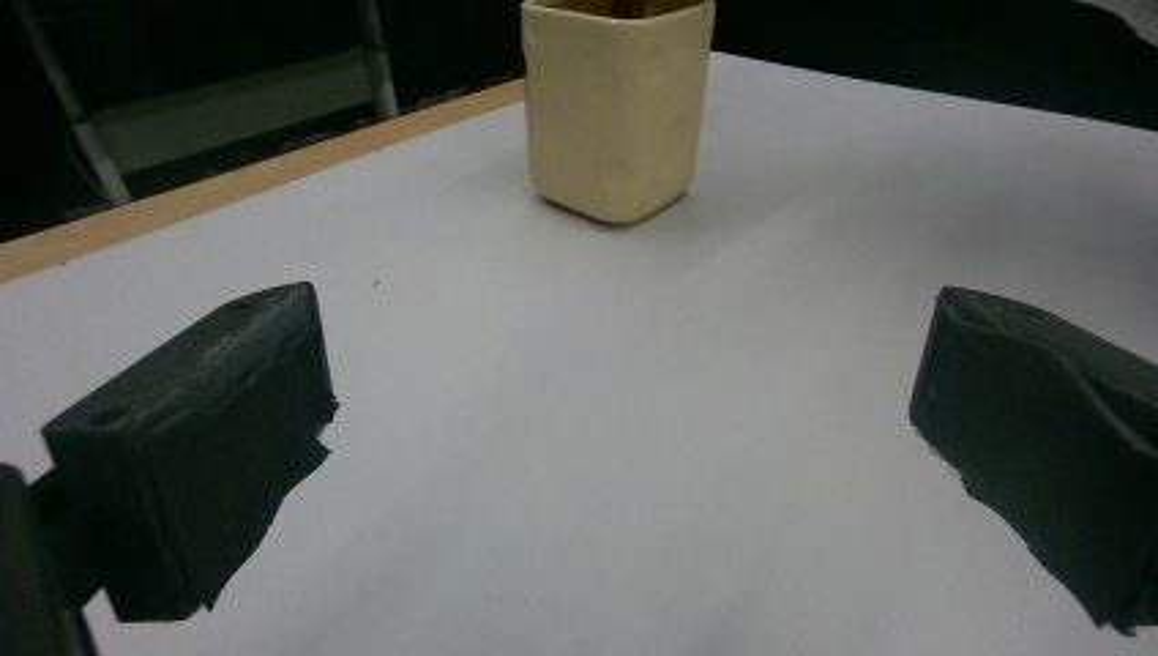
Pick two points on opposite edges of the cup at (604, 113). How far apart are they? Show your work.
Real span ~ 9.7 cm
Edge pixels: (525, 113), (700, 113)
Span in pixels = 700 - 525 = 175 px
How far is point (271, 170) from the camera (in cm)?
43.9
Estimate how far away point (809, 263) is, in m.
0.32
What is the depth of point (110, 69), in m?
1.40
